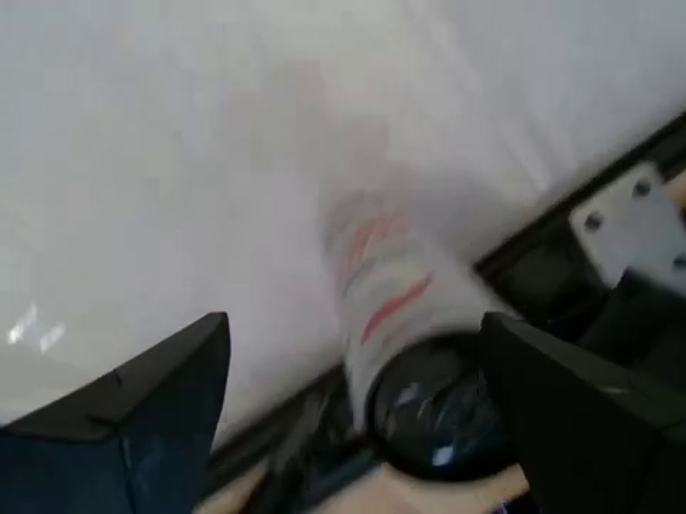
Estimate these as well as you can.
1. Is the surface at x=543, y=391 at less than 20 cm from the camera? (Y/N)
Y
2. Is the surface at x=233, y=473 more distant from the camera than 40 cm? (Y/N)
N
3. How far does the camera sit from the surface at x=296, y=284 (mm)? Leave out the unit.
282
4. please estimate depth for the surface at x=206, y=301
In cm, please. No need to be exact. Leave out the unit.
28
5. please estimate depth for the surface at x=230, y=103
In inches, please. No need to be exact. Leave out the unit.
10
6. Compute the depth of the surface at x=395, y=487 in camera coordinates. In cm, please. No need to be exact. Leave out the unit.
32
